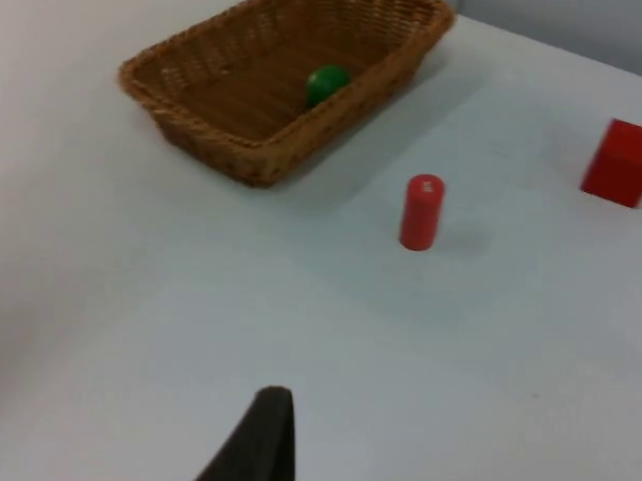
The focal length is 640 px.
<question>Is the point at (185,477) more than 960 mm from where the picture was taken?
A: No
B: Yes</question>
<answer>A: No</answer>
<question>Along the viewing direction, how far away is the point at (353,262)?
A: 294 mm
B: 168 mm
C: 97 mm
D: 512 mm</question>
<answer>D: 512 mm</answer>
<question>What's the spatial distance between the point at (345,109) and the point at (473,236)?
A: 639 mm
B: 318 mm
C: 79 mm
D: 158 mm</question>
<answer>D: 158 mm</answer>
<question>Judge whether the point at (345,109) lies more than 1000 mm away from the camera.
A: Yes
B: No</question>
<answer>B: No</answer>
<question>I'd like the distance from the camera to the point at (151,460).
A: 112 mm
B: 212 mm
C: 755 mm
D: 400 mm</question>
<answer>D: 400 mm</answer>
